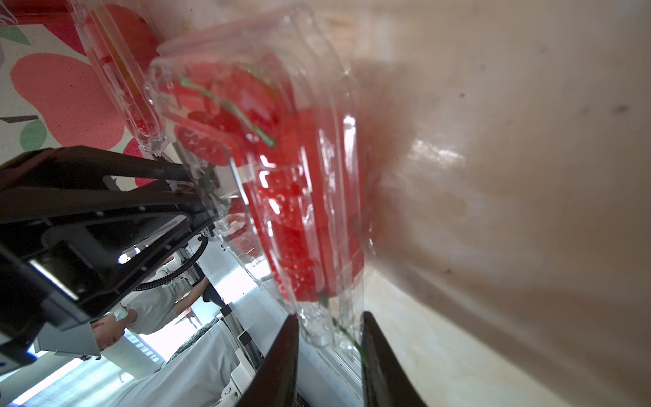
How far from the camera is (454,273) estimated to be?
0.078 m

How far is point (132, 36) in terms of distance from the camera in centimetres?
15.5

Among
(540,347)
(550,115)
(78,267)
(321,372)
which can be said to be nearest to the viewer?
(550,115)

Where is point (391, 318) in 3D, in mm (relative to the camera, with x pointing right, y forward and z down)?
(33, 114, 55)

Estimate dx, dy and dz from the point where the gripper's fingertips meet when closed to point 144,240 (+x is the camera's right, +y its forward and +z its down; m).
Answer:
(-0.108, 0.040, -0.028)

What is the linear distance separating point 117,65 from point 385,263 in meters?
0.208

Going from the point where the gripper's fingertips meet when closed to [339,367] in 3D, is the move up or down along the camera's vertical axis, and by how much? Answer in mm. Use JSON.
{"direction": "down", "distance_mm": 84}

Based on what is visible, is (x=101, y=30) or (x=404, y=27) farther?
(x=101, y=30)

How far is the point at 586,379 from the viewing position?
0.206 ft

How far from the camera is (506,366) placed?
0.079 m

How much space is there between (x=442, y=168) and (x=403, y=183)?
0.014 meters

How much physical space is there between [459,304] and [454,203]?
3.9 cm

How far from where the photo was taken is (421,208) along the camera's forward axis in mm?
76

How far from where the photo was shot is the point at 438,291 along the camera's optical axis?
0.086 meters

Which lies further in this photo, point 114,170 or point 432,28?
point 114,170

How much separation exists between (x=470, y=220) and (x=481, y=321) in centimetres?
3.7

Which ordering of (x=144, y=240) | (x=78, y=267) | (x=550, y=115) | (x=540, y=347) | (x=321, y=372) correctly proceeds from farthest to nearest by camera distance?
(x=321, y=372) > (x=144, y=240) > (x=78, y=267) > (x=540, y=347) > (x=550, y=115)

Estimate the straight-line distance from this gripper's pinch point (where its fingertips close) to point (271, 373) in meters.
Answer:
0.033

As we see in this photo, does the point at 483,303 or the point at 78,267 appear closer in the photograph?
the point at 483,303

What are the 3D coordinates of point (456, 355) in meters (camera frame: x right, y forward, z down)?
(0.054, 0.094, 0.060)

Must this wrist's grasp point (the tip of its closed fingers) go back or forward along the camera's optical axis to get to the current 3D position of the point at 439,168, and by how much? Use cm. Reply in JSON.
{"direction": "back", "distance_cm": 3.0}

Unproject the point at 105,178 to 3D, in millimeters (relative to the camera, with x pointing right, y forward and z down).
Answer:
(-136, 141, -12)

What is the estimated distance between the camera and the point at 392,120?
0.067 m

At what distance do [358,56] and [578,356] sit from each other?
0.319 feet

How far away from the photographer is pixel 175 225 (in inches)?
5.43

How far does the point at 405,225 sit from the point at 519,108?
0.046 meters

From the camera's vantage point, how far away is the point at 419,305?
96 millimetres
